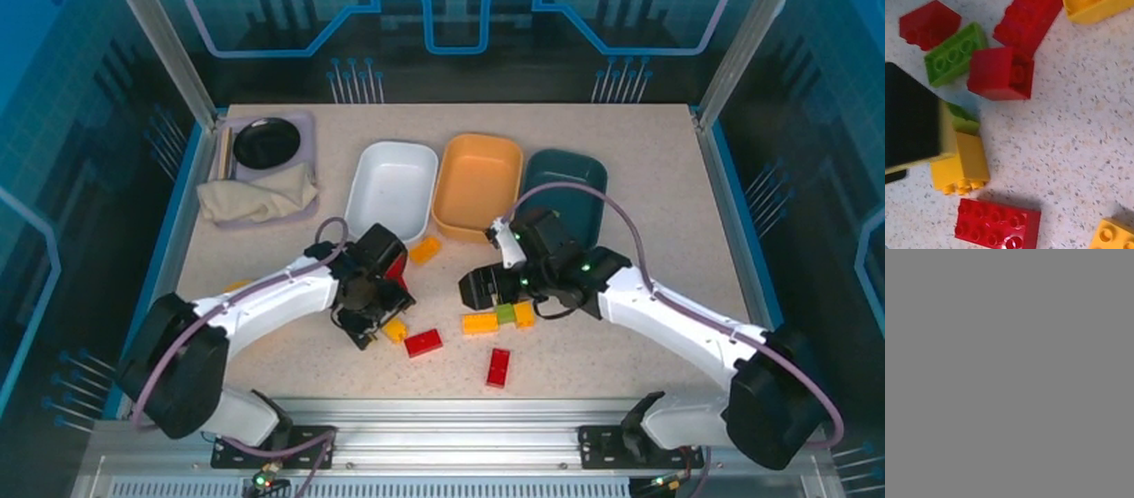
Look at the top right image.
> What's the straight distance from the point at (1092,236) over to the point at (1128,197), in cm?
3.7 centimetres.
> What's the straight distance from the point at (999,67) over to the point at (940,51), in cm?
9.3 centimetres.
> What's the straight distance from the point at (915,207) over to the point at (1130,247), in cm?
20.8 centimetres.
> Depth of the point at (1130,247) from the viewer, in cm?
18.0 centimetres.
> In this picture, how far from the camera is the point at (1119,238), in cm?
18.5 centimetres.
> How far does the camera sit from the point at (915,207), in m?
0.315 metres.
